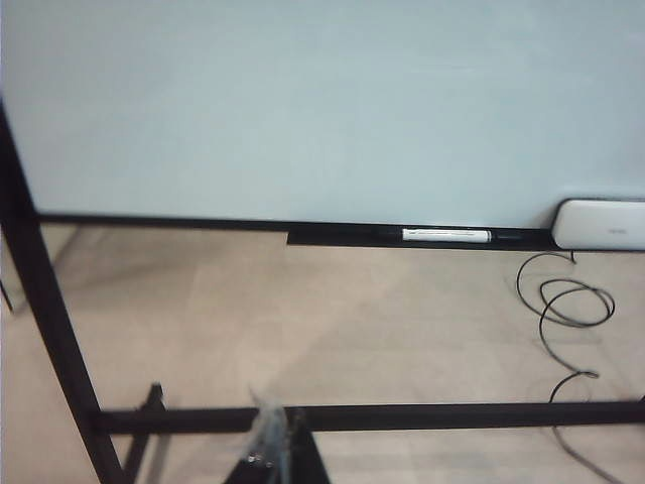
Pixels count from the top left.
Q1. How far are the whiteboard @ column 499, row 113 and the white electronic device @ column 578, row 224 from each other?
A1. 16.9cm

